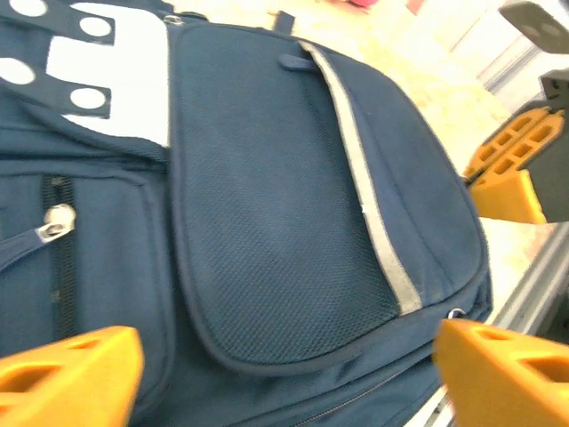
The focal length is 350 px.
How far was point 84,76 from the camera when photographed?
0.187 metres

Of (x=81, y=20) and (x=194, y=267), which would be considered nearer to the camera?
(x=194, y=267)

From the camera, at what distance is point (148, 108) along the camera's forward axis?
189 millimetres

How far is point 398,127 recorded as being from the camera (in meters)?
0.211

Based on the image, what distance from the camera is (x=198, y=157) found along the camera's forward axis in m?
0.181

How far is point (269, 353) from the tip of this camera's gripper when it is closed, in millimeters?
56

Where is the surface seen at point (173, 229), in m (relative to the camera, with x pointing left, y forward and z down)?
(0.050, 0.163, 0.007)

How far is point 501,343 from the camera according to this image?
75 mm

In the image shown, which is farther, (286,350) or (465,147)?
(465,147)

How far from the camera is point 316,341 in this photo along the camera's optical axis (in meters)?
0.152

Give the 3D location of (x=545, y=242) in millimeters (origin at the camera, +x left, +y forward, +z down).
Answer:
(-328, 429, 36)

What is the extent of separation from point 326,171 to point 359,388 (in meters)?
0.114

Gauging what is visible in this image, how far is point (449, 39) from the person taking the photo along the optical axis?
0.669m

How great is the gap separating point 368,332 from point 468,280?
5.9 cm

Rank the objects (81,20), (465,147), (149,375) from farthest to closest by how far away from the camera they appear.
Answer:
(465,147) → (81,20) → (149,375)

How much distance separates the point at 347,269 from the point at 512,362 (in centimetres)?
10.7

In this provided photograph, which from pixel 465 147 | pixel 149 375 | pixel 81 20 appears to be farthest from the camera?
pixel 465 147

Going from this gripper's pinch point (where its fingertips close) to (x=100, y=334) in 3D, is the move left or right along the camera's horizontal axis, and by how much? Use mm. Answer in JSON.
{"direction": "left", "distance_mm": 47}

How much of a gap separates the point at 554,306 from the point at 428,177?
28.7 centimetres

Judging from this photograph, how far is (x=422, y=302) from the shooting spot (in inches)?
6.46

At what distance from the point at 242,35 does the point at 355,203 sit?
148 mm

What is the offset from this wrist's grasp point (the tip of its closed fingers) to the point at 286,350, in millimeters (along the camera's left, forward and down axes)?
(0, 53, 23)

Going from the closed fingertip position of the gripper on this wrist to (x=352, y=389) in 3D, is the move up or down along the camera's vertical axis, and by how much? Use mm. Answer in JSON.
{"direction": "down", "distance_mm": 49}

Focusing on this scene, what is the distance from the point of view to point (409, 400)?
189mm

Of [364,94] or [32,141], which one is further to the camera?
[364,94]

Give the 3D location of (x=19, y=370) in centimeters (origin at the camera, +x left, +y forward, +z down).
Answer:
(5.4, 7.1, 3.2)

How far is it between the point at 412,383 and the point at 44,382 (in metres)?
0.178
